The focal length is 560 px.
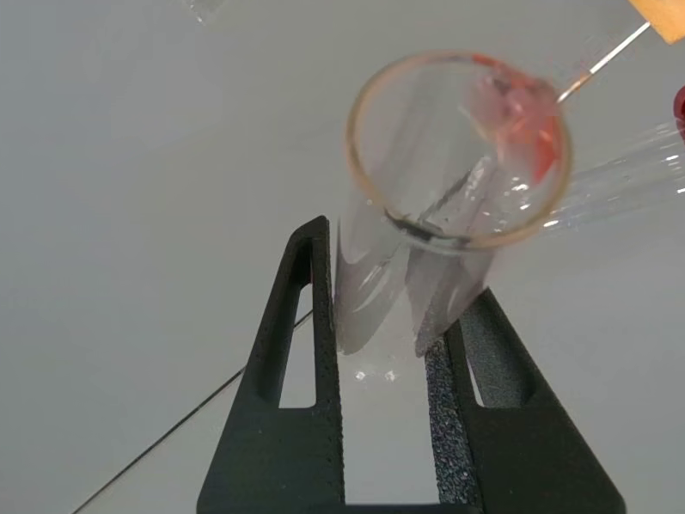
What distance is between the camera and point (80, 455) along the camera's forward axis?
0.48 m

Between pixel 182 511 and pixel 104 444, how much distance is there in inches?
3.61

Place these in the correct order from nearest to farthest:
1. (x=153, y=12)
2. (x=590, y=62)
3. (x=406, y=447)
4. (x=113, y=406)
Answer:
(x=590, y=62), (x=153, y=12), (x=406, y=447), (x=113, y=406)

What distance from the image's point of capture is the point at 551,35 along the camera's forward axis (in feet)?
1.14

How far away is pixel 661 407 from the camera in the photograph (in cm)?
38.1

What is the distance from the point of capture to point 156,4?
384mm

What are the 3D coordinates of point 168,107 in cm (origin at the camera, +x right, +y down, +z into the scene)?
(-12.7, -10.8, 39.9)

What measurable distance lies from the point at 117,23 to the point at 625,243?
1.250 ft

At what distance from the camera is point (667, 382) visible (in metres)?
0.38

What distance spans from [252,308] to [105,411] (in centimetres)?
16.9

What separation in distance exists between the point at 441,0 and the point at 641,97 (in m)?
0.14

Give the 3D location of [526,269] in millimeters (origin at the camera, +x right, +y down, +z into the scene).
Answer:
(124, 8, 377)

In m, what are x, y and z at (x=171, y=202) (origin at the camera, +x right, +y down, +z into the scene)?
(-0.129, -0.041, 0.415)

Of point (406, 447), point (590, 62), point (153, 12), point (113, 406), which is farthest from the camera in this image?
point (113, 406)

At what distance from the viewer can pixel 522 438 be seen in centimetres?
7.7

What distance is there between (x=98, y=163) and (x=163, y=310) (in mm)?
124

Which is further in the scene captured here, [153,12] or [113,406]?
[113,406]

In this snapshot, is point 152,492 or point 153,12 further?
point 152,492

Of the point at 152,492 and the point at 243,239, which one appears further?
the point at 152,492

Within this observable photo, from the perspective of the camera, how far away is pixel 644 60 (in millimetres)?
342

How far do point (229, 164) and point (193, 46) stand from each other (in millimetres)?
85

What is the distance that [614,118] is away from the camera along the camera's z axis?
0.35 m

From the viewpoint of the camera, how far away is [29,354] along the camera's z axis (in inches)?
18.42
